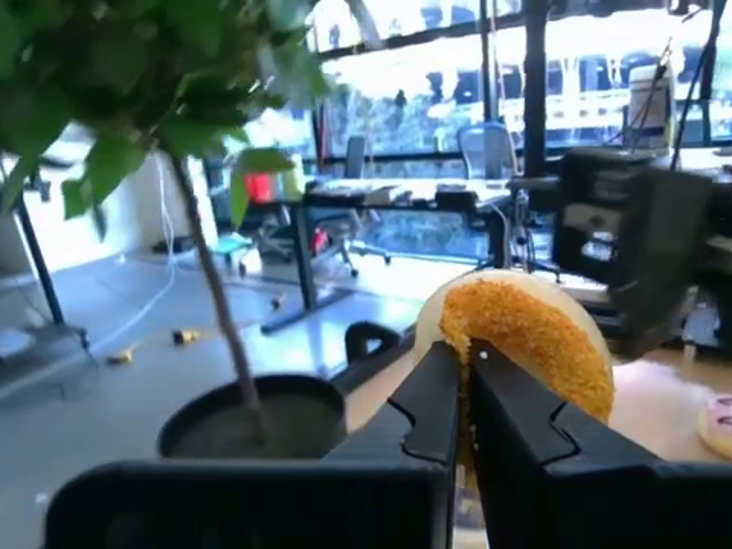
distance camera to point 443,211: 93.3 inches.
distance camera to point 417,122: 165.6 inches.
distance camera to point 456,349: 3.8 inches.
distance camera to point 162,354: 135.5 inches.
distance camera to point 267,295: 177.5 inches.
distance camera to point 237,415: 14.3 inches.
